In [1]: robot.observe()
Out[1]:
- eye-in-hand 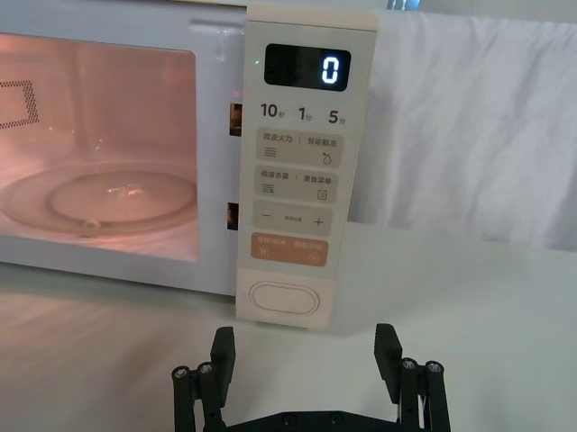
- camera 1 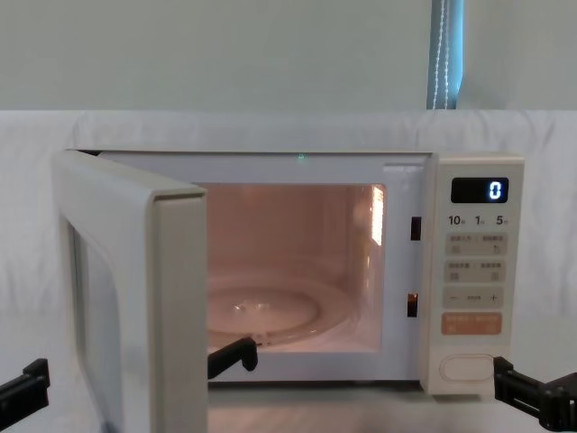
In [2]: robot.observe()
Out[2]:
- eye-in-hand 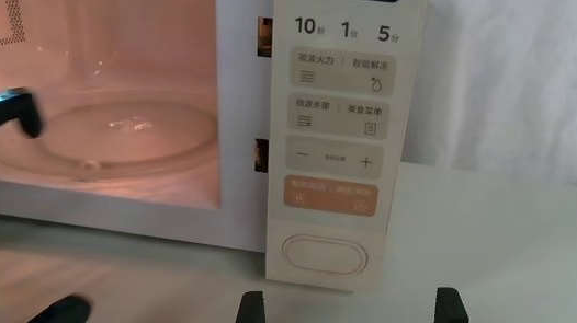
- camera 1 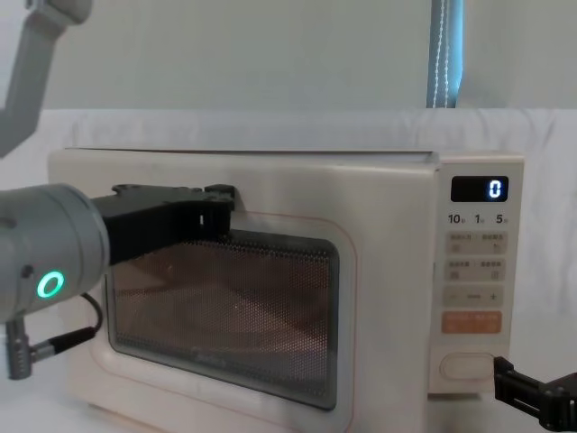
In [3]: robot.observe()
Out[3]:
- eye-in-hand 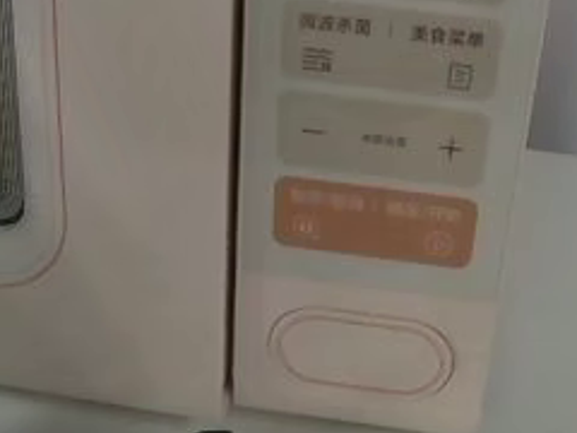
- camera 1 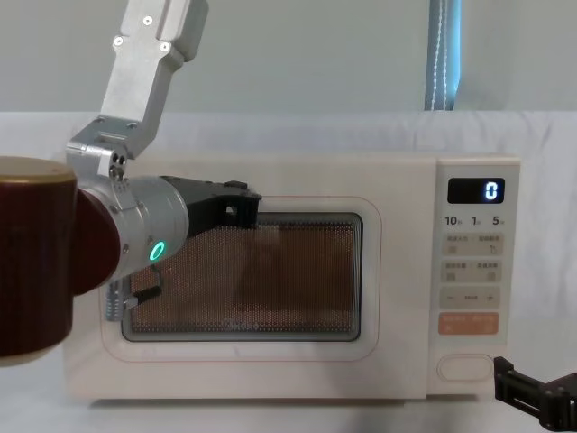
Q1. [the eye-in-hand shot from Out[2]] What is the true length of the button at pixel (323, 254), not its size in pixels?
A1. 5.8 centimetres

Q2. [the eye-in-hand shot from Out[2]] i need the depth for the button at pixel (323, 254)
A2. 29.2 centimetres

